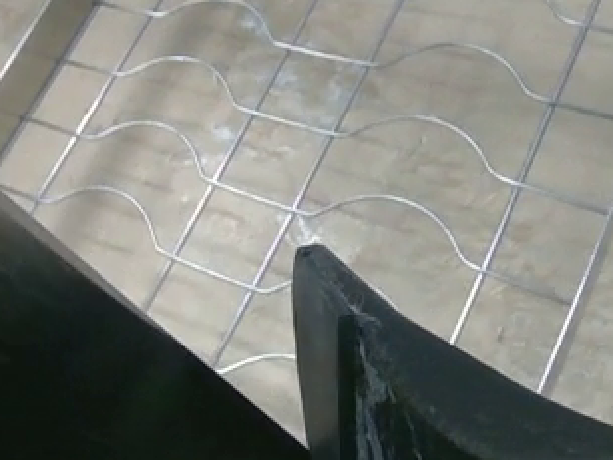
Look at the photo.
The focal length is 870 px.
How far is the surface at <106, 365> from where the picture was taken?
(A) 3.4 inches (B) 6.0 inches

(A) 3.4 inches

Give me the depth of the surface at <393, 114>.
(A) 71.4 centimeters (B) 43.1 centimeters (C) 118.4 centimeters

(B) 43.1 centimeters

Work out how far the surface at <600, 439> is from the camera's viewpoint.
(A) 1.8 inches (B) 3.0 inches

(B) 3.0 inches

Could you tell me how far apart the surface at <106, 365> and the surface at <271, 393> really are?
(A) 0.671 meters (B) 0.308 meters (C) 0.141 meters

(B) 0.308 meters

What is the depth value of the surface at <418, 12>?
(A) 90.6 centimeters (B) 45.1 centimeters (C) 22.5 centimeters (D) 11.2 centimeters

(B) 45.1 centimeters

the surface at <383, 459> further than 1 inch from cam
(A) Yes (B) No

(A) Yes

